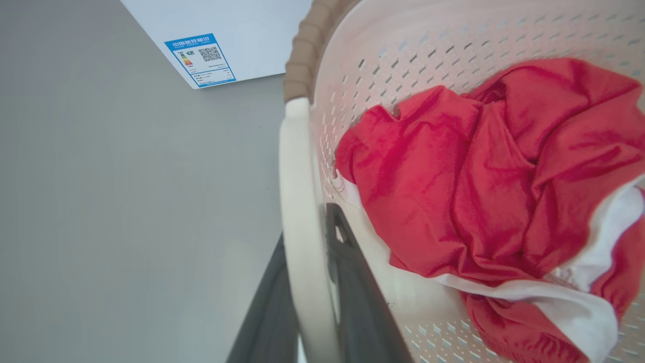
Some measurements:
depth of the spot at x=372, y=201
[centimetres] 21.2 centimeters from the camera.
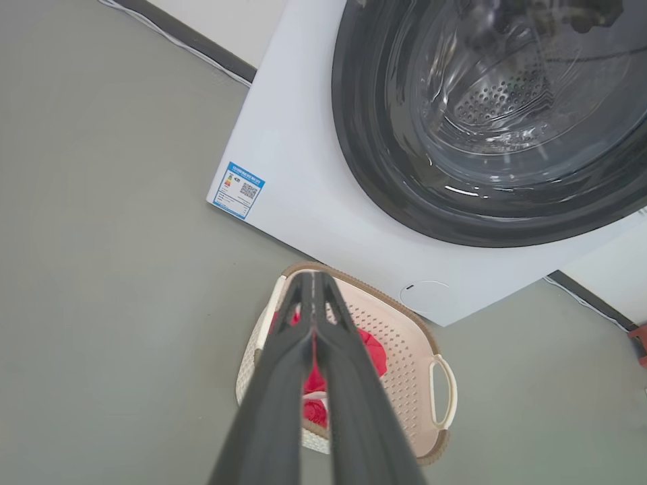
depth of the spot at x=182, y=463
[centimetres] 42.3 centimeters from the camera.
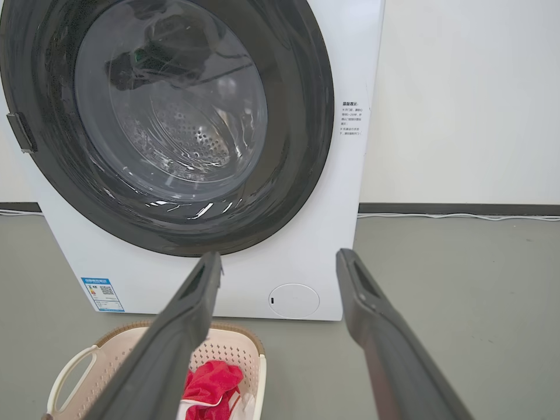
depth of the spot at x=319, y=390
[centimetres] 53.9 centimeters from the camera.
